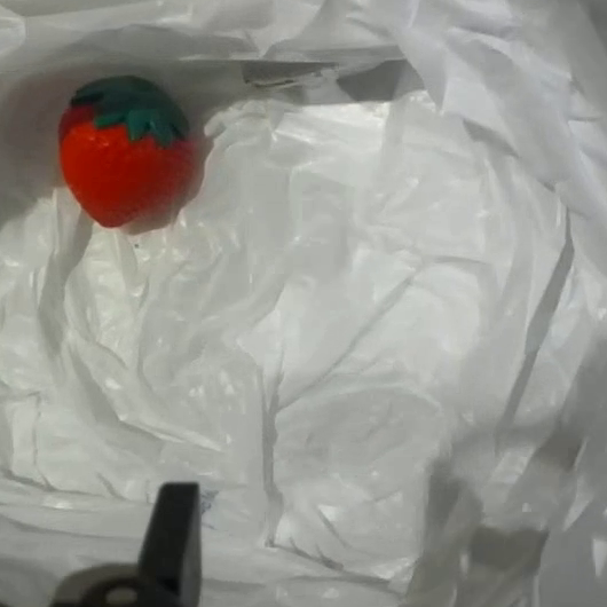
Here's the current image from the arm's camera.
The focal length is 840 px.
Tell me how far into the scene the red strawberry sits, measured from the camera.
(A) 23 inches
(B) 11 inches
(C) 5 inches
(B)
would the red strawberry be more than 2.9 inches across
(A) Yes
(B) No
(B)
